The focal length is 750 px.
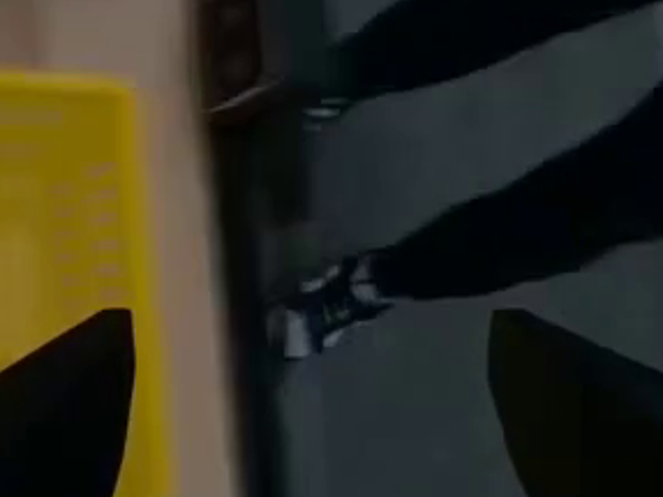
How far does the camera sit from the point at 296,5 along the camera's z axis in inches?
9.49

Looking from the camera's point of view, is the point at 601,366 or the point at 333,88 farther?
the point at 333,88

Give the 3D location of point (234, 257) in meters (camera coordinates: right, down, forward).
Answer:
(-0.036, 0.003, 0.274)

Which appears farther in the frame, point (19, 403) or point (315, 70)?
point (315, 70)

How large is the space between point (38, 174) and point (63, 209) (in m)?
0.01

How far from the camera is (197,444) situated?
0.26 metres

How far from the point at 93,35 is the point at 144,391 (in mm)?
129

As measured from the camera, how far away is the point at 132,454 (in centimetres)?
20.0

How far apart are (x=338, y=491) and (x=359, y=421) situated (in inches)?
3.51

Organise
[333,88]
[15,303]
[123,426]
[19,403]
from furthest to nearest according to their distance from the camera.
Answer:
[333,88] > [15,303] > [123,426] > [19,403]

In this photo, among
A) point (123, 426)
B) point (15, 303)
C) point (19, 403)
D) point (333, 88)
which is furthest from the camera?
point (333, 88)

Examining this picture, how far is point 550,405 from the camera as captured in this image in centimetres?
9.2

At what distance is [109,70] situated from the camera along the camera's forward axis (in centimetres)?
25.5

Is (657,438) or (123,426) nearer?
(657,438)

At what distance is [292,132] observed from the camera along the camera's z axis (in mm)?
250

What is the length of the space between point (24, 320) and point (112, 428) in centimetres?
15.2

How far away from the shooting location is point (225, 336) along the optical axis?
0.879 ft

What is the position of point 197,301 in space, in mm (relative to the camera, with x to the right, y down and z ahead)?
(-48, 19, 264)

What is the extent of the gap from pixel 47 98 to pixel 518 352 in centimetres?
14.9

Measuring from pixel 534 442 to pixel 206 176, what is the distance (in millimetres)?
196

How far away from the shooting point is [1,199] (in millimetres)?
227

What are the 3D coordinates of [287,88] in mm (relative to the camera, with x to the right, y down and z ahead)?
(-15, -51, 240)

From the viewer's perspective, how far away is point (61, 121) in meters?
0.21
